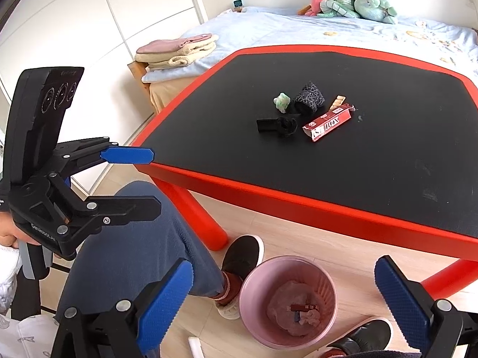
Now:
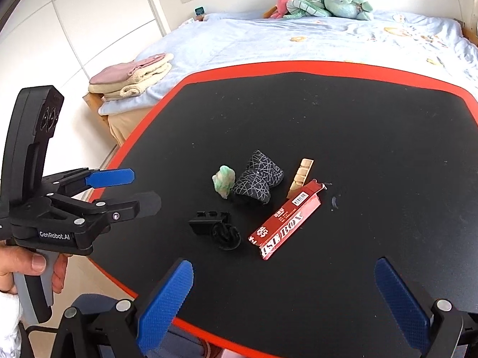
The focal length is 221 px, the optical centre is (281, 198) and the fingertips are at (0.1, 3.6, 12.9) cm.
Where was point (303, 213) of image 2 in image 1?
[340, 119]
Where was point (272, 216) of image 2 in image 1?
[318, 117]
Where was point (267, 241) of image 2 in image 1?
[315, 128]
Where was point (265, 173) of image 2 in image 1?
[314, 94]
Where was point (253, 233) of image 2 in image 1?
[305, 125]
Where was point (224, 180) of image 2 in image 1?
[283, 100]
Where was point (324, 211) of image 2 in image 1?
[353, 121]
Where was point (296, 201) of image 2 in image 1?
[335, 111]
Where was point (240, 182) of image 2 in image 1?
[298, 95]
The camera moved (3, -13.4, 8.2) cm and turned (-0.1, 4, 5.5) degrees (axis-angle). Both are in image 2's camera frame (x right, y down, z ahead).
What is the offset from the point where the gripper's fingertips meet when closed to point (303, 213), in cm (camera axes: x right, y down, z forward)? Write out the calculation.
Same point in image 1: (340, 119)
Lens distortion: too large to triangulate
Depth by eye: about 21.3 cm
Right of the camera = (x - centre x) * depth / focal length = (303 - 281) * 21.3 / 221 = 2.1 cm
Down from the camera = (y - centre y) * depth / focal length = (213 - 198) * 21.3 / 221 = 1.4 cm
Offset = (right, down, depth) - fingertips = (2.1, 1.4, 21.3) - (0.1, 3.6, 12.9) = (2.0, -2.2, 8.4) cm
Would the fingertips close on that exact spot? no
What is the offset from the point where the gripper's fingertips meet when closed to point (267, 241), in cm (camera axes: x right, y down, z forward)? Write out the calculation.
Same point in image 1: (315, 128)
Lens distortion: small
Corrected for the turn = (315, 128) rotated by (0.1, -4, -5.5) degrees = (293, 126)
Shift in y = 126 - 241 = -115 px
Pixels from centre = 126 - 198 = -72 px
Depth = (focal length * move down - pixels from centre * move ahead) / shift = (221 * (-13.4) - (-72) * 8.2) / (-115) = (-2961.4 - (-590.4)) / (-115) = -2371 / (-115) = 20.6 cm
Right of the camera = (x - centre x) * depth / focal length = (267 - 281) * 20.6 / 221 = -1.3 cm
Down from the camera = (y - centre y) * depth / focal length = (241 - 198) * 20.6 / 221 = 4.0 cm
Offset = (right, down, depth) - fingertips = (-1.3, 4.0, 20.6) - (0.1, 3.6, 12.9) = (-1.4, 0.4, 7.7) cm
Would the fingertips close on that exact spot? no
